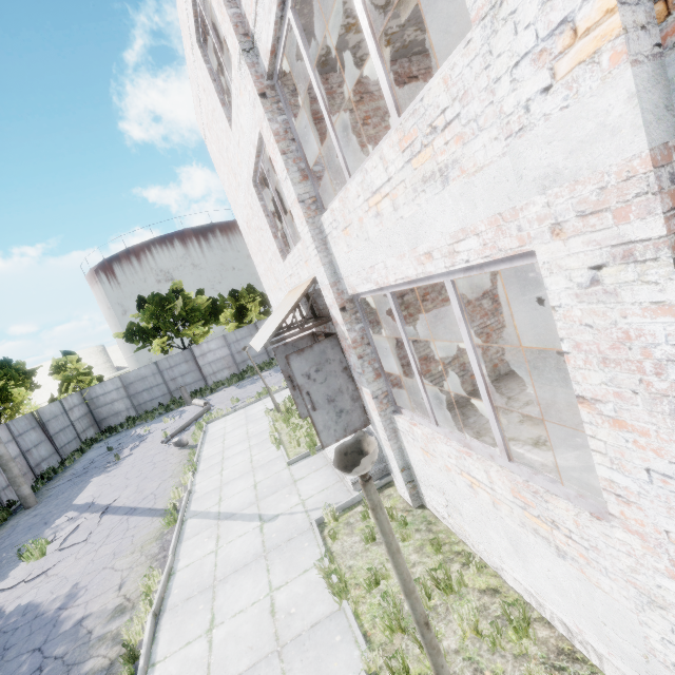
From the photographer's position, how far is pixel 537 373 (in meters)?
6.90

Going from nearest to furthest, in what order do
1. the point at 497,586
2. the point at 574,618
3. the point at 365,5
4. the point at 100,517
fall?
the point at 365,5 < the point at 574,618 < the point at 497,586 < the point at 100,517

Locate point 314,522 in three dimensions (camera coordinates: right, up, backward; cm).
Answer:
(-45, -366, -668)

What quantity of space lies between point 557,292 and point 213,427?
55.6 feet

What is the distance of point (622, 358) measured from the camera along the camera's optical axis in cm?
171

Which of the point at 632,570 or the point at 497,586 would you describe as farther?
the point at 497,586

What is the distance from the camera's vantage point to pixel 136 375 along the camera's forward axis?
27.6 metres

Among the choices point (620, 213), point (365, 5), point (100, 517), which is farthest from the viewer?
point (100, 517)

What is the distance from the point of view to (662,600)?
2059 mm

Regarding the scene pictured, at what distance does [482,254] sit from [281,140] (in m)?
4.16

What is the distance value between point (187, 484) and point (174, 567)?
4.19 m

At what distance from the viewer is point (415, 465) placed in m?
5.87

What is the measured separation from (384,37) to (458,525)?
8.02 meters

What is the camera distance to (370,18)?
2881 millimetres

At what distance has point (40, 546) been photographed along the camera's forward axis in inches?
390

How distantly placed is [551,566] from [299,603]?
376 cm

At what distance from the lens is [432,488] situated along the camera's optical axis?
18.1 ft

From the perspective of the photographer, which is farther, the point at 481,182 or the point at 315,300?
the point at 315,300

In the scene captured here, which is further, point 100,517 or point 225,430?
point 225,430

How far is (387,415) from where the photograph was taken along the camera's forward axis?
6.01 m

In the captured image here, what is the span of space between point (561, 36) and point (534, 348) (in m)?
7.40

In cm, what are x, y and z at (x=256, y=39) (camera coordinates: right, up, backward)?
(-117, 431, -488)

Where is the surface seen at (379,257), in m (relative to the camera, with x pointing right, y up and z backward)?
(0.50, 0.96, -4.09)
